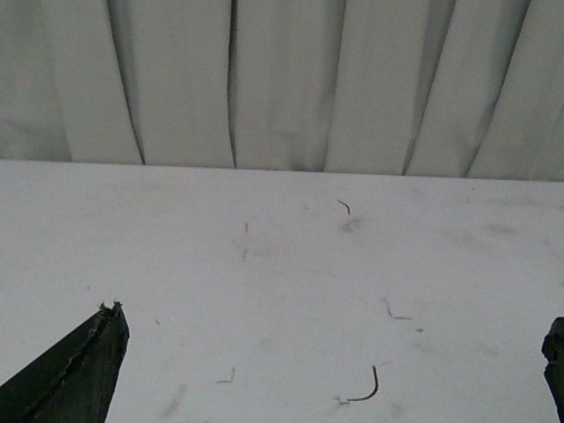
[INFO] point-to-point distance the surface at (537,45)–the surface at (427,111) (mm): 138
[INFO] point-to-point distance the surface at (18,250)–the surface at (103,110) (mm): 197
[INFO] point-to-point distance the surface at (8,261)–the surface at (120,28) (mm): 280
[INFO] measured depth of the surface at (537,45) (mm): 568
